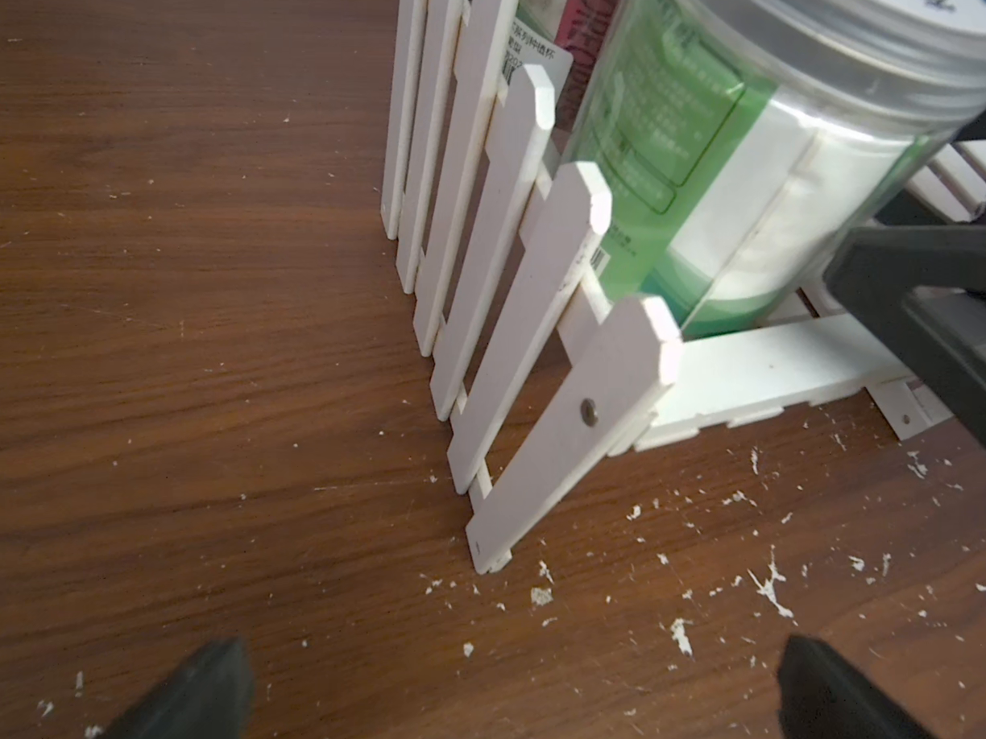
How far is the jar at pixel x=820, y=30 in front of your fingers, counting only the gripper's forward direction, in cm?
5.1cm.
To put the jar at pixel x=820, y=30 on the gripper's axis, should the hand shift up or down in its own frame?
Up.
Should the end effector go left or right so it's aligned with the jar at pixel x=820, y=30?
Right.
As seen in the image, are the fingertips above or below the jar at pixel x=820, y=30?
Below.
